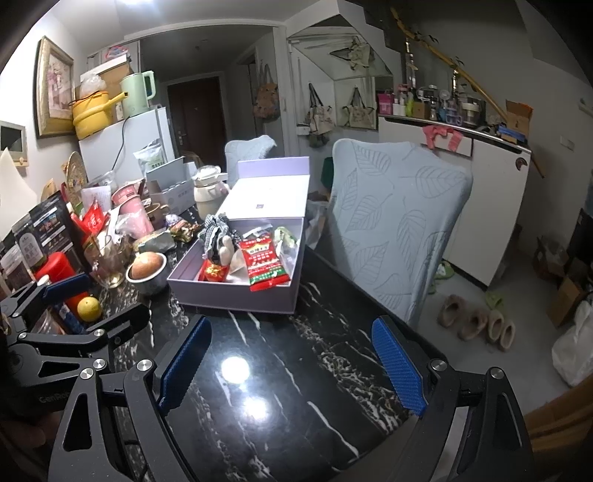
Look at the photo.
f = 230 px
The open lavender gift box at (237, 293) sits 34 cm from the camera.
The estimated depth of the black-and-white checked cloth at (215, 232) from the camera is 44 cm.
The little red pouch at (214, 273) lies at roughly 40 cm from the camera.
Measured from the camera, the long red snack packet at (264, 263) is 36 cm away.
